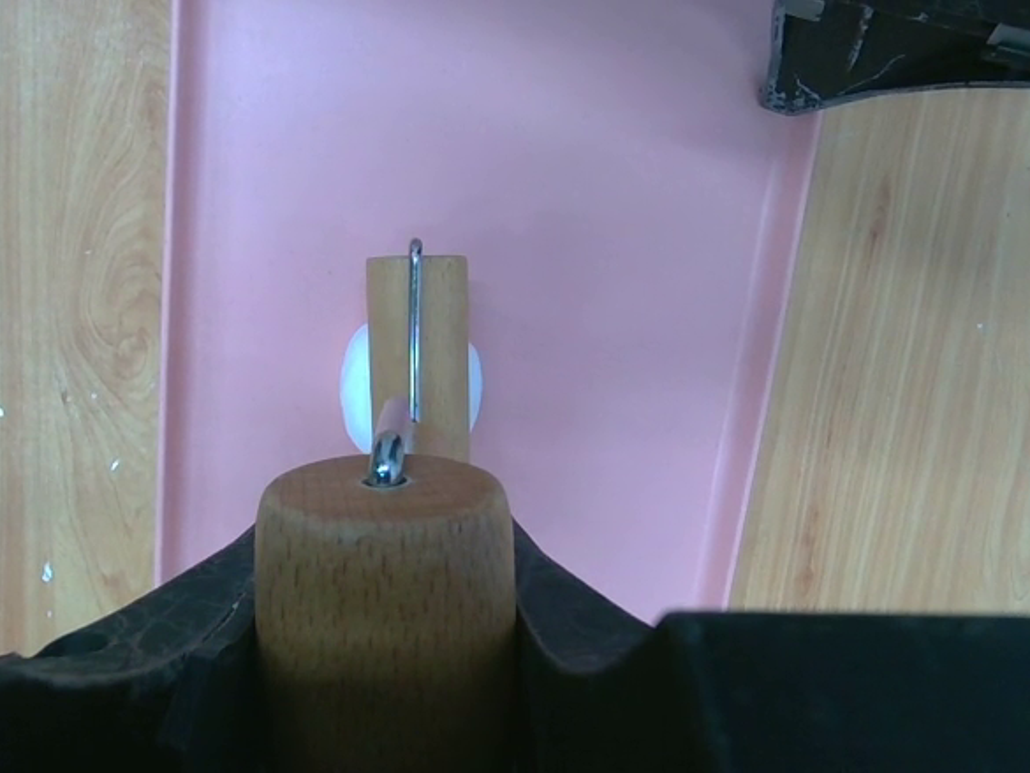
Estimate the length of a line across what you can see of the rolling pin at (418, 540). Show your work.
True size ~ 3.1 cm
Opposite edges: (255, 542), (510, 539)
Size in the image = sqrt((510 - 255)**2 + (542 - 539)**2) = 255 px
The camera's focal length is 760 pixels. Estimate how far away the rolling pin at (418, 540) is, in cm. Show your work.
Distance from the camera = focal length * true size / size in the image = 760 * 3.1 / 255 = 9.2 cm
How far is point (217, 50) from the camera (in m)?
0.237
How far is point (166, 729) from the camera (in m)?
0.062
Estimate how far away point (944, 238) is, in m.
0.300
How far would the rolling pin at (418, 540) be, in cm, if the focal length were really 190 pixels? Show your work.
Distance from the camera = focal length * true size / size in the image = 190 * 3.1 / 255 = 2.3 cm
